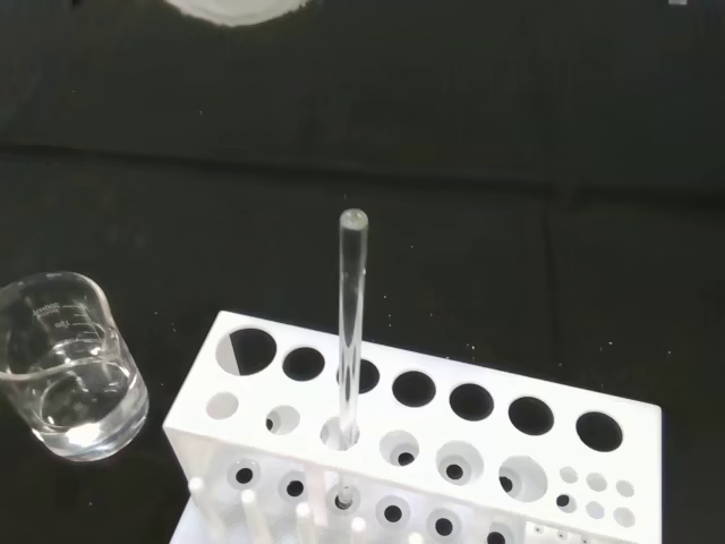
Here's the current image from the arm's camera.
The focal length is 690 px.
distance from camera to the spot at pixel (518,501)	302 millimeters
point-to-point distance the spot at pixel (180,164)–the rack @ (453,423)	348 millimeters
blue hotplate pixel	Not visible
